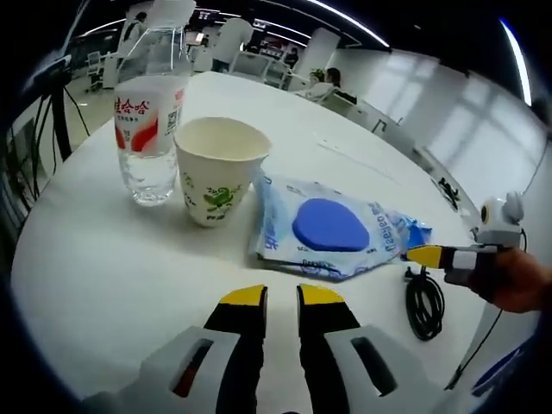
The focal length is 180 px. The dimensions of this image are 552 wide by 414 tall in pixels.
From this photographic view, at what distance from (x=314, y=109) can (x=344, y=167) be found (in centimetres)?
48.0

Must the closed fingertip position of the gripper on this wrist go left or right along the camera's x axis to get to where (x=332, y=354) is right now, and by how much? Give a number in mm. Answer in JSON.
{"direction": "right", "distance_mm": 21}

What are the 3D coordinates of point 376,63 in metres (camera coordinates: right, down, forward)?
(2.383, -3.629, 3.082)

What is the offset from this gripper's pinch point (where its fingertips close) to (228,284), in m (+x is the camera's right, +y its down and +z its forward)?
(-0.040, 0.011, 0.009)

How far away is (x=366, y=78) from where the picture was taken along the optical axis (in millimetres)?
3396

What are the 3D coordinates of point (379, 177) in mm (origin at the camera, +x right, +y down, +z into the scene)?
(269, -82, 450)

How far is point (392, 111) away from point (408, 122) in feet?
1.735

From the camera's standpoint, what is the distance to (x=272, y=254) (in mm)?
153

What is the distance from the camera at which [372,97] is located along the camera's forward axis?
3.262 metres

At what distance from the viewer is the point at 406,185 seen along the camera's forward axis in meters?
0.552

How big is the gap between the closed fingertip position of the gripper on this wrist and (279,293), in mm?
31

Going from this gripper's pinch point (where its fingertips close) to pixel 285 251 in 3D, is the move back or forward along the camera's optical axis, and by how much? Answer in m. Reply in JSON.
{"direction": "forward", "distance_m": 0.037}

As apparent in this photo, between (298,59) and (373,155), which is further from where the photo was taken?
(298,59)

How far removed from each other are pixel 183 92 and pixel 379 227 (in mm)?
284

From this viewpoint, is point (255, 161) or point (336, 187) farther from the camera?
point (336, 187)

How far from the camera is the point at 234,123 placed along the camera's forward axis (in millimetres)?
145

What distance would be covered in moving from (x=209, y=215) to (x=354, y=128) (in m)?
0.917

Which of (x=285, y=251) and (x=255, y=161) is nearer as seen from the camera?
(x=255, y=161)

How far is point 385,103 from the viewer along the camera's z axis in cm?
291.2

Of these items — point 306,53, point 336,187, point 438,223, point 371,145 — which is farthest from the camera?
point 306,53

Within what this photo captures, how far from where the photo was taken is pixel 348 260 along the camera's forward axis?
19.1 cm

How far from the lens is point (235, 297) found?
87 millimetres

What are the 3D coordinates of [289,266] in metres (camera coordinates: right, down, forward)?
(0.006, 0.054, 0.158)

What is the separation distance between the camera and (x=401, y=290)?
19.7 cm

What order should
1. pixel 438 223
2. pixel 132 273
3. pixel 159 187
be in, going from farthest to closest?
pixel 438 223 → pixel 159 187 → pixel 132 273

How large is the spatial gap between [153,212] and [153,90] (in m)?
0.113

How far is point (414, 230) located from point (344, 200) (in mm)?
180
